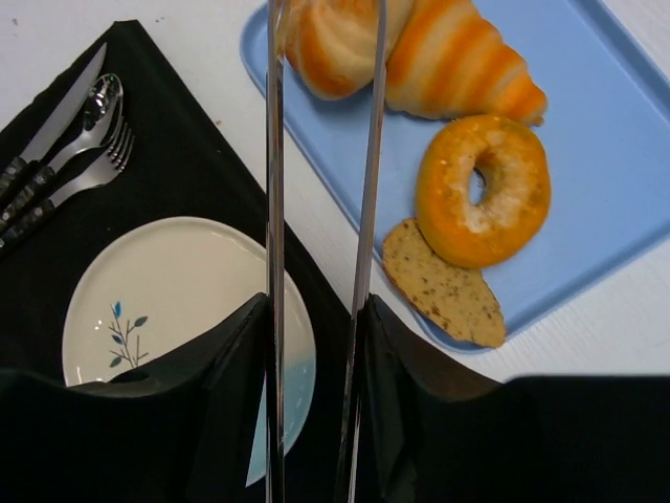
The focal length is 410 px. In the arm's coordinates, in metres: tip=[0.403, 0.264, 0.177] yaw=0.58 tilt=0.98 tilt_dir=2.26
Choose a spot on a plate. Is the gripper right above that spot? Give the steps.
Plate: pixel (178, 275)
Where the gripper would land: (357, 299)
Gap right in the picture ≈ -0.139 m
Gap up in the picture ≈ 0.017 m
Picture right, in the arm's axes = (cos(yaw), sin(yaw)) = (cos(0.58), sin(0.58)) = (0.836, 0.548)
Picture up, in the arm's axes = (-sin(yaw), cos(yaw)) = (-0.548, 0.836)
Move = gap right × picture right + gap up × picture up = -0.139 × (0.836, 0.548) + 0.017 × (-0.548, 0.836) = (-0.126, -0.062) m
Target = tip + move = (0.403, 0.264) + (-0.126, -0.062) = (0.277, 0.202) m
Distance to move = √((-0.126)² + (-0.062)²) = 0.140 m
Lined up (within 0.02 m)? 0.140 ≥ 0.02, so no
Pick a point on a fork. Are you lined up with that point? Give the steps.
Fork: pixel (108, 167)
Where the gripper would land: (357, 299)
Gap right in the picture ≈ -0.204 m
Gap up in the picture ≈ 0.104 m
Picture right, in the arm's axes = (cos(yaw), sin(yaw)) = (cos(0.58), sin(0.58)) = (0.836, 0.548)
Picture up, in the arm's axes = (-sin(yaw), cos(yaw)) = (-0.548, 0.836)
Move = gap right × picture right + gap up × picture up = -0.204 × (0.836, 0.548) + 0.104 × (-0.548, 0.836) = (-0.228, -0.025) m
Target = tip + move = (0.403, 0.264) + (-0.228, -0.025) = (0.175, 0.239) m
Distance to move = √((-0.228)² + (-0.025)²) = 0.229 m
Lined up (within 0.02 m)? 0.229 ≥ 0.02, so no
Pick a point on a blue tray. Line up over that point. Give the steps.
Blue tray: pixel (603, 133)
Where the gripper would land: (357, 299)
Gap right in the picture ≈ 0.166 m
Gap up in the picture ≈ 0.113 m
Picture right, in the arm's axes = (cos(yaw), sin(yaw)) = (cos(0.58), sin(0.58)) = (0.836, 0.548)
Picture up, in the arm's axes = (-sin(yaw), cos(yaw)) = (-0.548, 0.836)
Move = gap right × picture right + gap up × picture up = 0.166 × (0.836, 0.548) + 0.113 × (-0.548, 0.836) = (0.077, 0.185) m
Target = tip + move = (0.403, 0.264) + (0.077, 0.185) = (0.480, 0.449) m
Distance to move = √(0.077² + 0.185²) = 0.200 m
Lined up before the move (within 0.02 m)? 0.200 ≥ 0.02, so no
